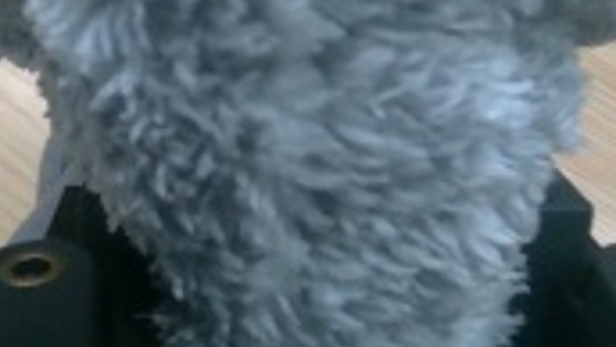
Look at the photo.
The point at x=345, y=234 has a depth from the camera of 7.0 cm.
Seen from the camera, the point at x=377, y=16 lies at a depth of 6.4 cm.
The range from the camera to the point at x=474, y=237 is 7.2 cm.
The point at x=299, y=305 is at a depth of 7.2 cm.
